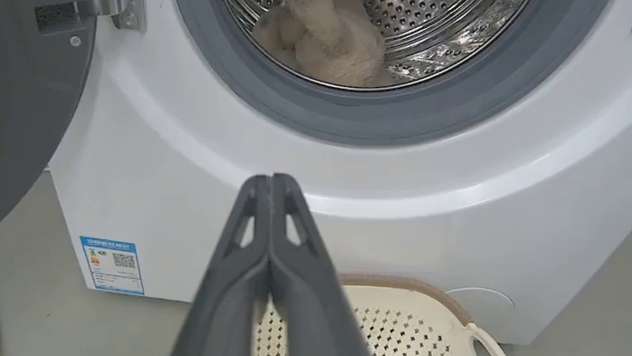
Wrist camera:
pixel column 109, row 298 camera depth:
23.9 inches
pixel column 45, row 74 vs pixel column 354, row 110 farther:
pixel column 354, row 110
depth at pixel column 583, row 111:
15.6 inches
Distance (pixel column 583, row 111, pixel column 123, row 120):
16.3 inches
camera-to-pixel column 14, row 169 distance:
12.7 inches
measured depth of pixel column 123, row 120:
15.6 inches
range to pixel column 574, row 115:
15.7 inches
